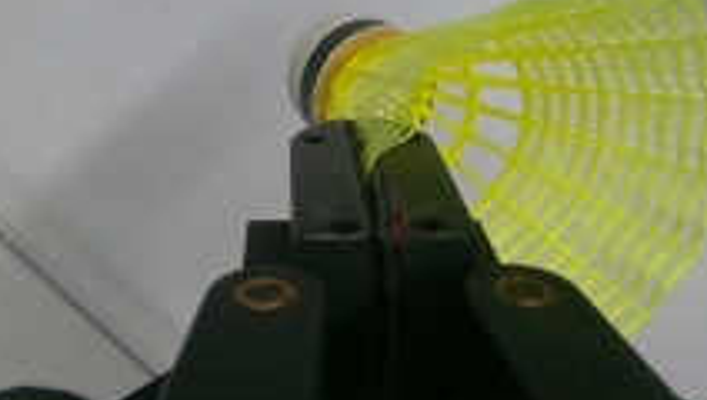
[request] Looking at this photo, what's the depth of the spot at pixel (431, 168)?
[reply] About 106 mm
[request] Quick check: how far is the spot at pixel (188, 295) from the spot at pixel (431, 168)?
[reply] About 127 mm
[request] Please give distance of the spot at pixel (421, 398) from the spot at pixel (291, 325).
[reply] About 24 mm
